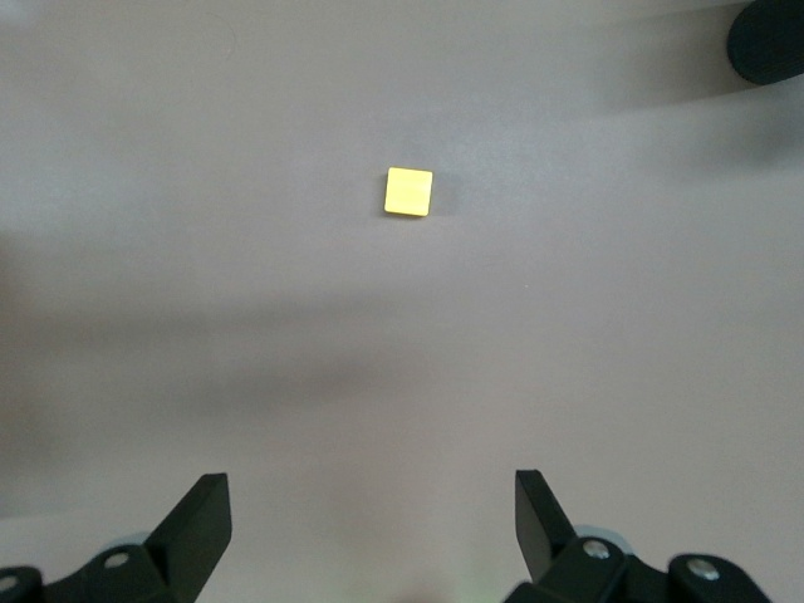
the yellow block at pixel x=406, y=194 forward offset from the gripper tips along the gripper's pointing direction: 40.5 cm
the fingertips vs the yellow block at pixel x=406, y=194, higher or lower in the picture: lower
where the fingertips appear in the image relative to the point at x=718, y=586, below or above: above
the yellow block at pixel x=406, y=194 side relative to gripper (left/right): right
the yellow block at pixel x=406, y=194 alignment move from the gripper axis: 1.6 cm right; 13.8 cm up
